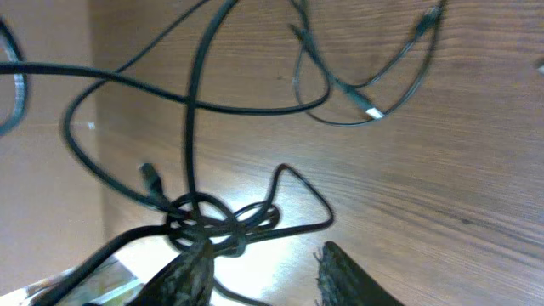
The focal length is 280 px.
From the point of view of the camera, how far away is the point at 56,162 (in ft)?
2.284

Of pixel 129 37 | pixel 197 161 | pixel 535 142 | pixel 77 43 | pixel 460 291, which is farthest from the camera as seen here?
pixel 77 43

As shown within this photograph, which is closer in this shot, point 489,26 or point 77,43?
point 489,26

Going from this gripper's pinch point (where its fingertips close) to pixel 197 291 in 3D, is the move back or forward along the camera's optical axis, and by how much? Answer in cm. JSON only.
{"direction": "back", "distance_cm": 2.0}

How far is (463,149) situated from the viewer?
24.7 cm

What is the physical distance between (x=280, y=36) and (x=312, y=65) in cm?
6.3

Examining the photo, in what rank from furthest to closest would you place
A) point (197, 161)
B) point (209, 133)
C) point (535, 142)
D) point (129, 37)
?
point (129, 37) → point (197, 161) → point (209, 133) → point (535, 142)

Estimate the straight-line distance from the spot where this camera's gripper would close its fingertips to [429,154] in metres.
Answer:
0.232

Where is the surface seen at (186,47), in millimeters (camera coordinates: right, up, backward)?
(-142, 180, -472)

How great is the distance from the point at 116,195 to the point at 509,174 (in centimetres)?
79.1

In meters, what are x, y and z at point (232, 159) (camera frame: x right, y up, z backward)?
(-0.059, -0.011, -0.437)

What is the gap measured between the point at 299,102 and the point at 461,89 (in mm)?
169

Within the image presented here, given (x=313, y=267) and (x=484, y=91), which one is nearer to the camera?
(x=484, y=91)

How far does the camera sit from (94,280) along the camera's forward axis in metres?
2.206

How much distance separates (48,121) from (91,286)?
2.091 m

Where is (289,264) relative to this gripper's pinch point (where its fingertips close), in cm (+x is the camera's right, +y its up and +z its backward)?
(2.8, -12.6, -29.8)

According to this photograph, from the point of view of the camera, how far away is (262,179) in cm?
40.3

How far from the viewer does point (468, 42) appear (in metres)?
0.236

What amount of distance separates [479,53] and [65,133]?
84.5cm

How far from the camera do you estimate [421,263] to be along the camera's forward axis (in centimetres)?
28.3

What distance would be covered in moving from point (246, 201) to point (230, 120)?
12.9 centimetres

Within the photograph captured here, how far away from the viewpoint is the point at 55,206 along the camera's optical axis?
712mm

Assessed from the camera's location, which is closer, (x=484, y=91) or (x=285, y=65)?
(x=484, y=91)

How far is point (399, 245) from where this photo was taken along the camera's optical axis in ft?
0.964

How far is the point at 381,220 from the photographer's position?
0.303 meters

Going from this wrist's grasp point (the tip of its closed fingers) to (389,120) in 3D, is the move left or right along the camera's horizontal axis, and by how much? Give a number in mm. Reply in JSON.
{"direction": "right", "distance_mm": 124}

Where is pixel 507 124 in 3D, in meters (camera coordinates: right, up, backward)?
(0.198, 0.023, -0.227)
